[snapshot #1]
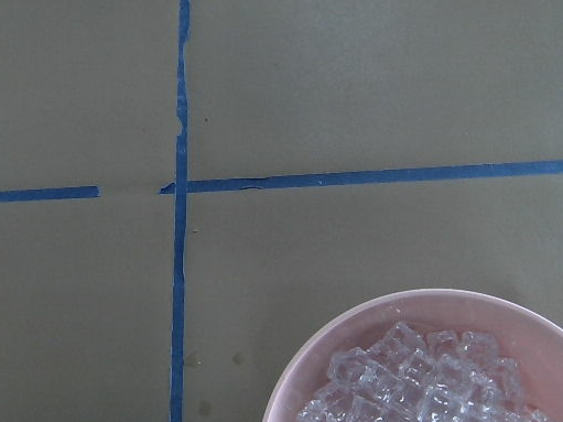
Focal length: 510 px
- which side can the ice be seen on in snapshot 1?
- right
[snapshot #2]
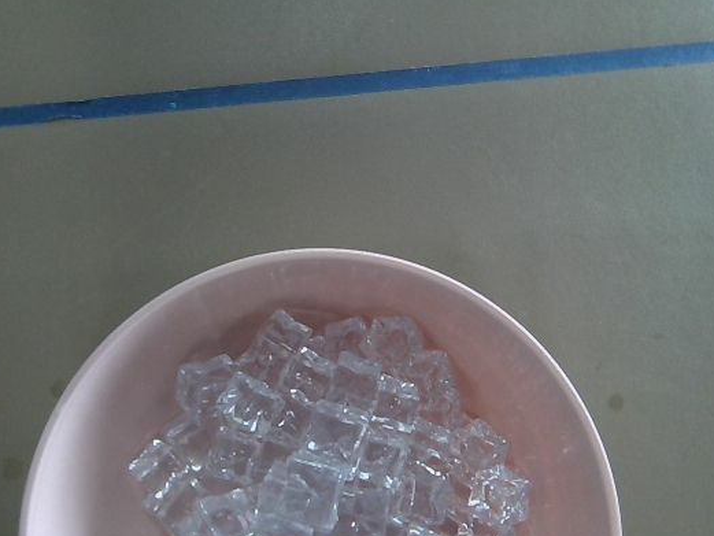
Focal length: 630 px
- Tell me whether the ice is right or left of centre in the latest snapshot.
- left
